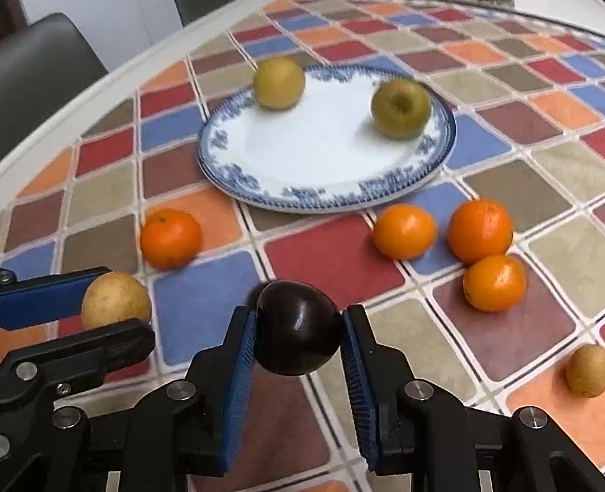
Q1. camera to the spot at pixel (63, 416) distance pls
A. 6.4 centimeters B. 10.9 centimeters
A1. A

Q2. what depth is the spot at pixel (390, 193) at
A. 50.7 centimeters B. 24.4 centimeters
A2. B

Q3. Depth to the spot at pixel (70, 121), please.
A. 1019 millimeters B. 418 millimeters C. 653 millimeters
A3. B

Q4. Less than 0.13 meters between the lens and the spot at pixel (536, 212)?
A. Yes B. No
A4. B

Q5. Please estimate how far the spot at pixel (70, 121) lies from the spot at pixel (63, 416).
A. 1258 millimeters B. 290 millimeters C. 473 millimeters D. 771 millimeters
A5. C

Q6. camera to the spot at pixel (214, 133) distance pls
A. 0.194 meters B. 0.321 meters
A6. B

